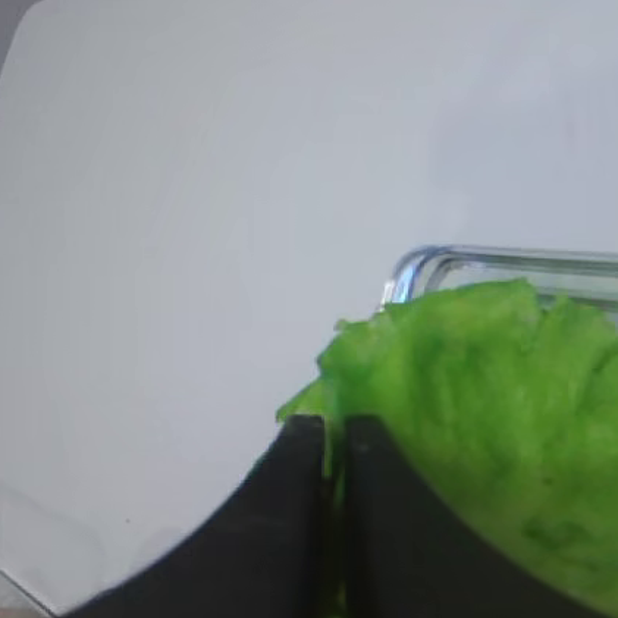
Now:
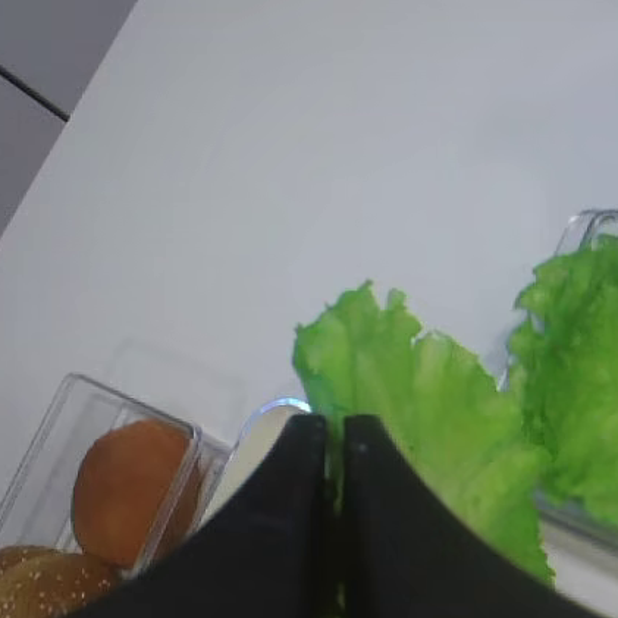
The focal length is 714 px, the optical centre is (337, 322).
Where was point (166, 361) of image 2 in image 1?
[31, 515]
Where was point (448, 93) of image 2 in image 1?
[301, 88]
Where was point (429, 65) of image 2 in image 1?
[279, 55]
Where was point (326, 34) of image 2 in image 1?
[173, 47]
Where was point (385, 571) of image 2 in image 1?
on the gripper
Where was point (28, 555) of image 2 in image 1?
out of view
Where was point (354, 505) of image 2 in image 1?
on the gripper
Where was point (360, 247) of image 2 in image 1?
[216, 329]
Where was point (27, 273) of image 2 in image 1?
out of view
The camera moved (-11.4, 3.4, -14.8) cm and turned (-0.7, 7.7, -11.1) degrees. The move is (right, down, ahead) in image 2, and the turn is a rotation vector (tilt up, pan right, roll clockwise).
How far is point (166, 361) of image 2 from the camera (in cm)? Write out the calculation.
Match in image 1: (31, 515)
Lens distortion: small
With the camera's turn undone = (31, 515) rotated by (0.7, -7.7, 11.1) degrees = (-123, 443)
Parallax in x = -123 - 166 = -289 px
Pixels from centre = -123 - 337 = -460 px
Depth = (focal length * move right - pixels from centre * move ahead) / parallax = (714 * (-11.4) - (-460) * (-14.8)) / (-289) = (-8139.6 - 6808) / (-289) = -14947.6 / (-289) = 51.7 cm
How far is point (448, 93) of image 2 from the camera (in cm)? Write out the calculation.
Match in image 1: (301, 88)
Lens distortion: small
With the camera's turn undone = (301, 88) rotated by (0.7, -7.7, 11.1) degrees = (252, 64)
Parallax in x = 252 - 448 = -196 px
Pixels from centre = 252 - 337 = -85 px
Depth = (focal length * move right - pixels from centre * move ahead) / parallax = (714 * (-11.4) - (-85) * (-14.8)) / (-196) = (-8139.6 - 1258) / (-196) = -9397.6 / (-196) = 47.9 cm
